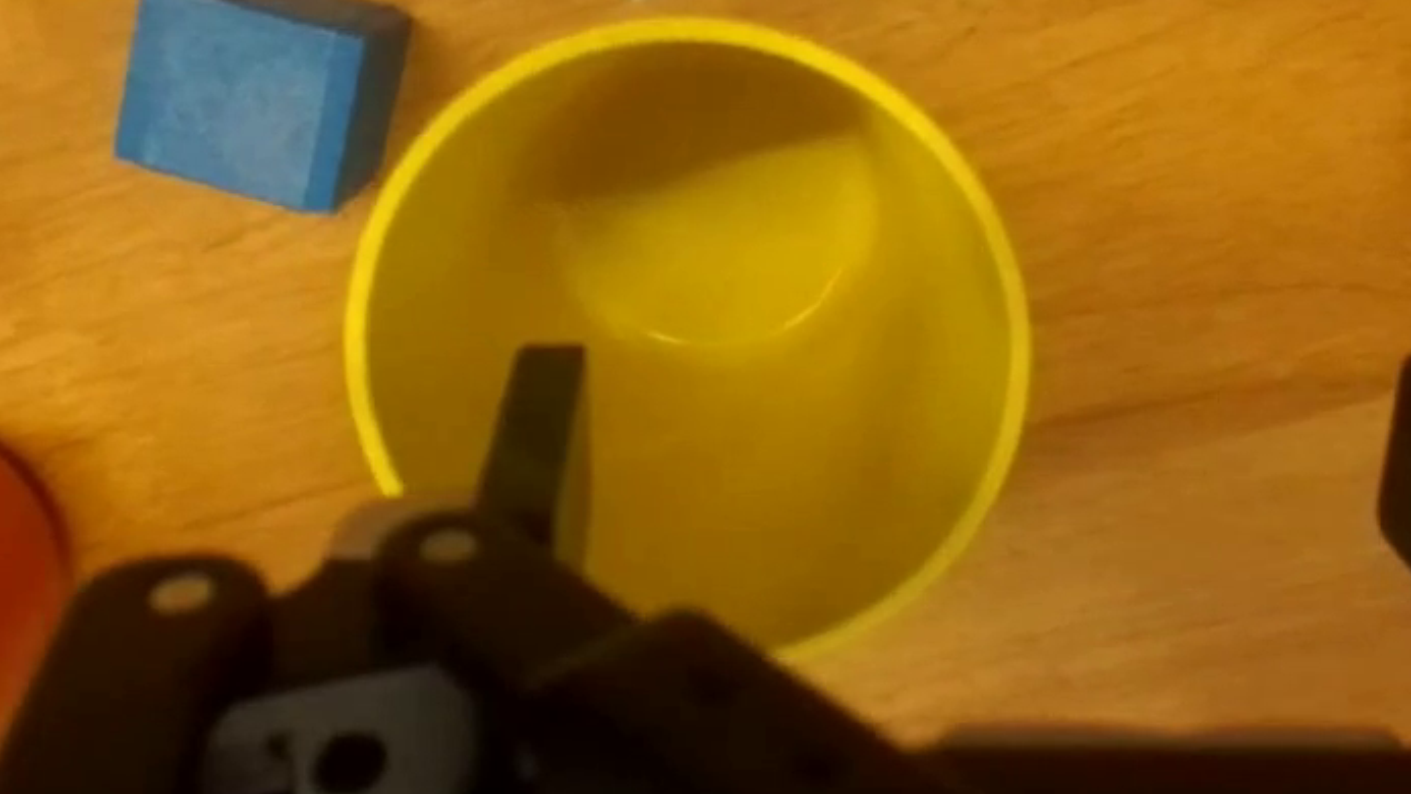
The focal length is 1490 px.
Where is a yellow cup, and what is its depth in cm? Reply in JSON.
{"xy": [683, 200], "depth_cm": 25.0}
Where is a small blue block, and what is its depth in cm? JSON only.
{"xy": [265, 58], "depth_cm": 21.9}
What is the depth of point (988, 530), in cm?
26.2
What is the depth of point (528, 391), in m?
0.143
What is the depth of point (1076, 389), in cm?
25.5
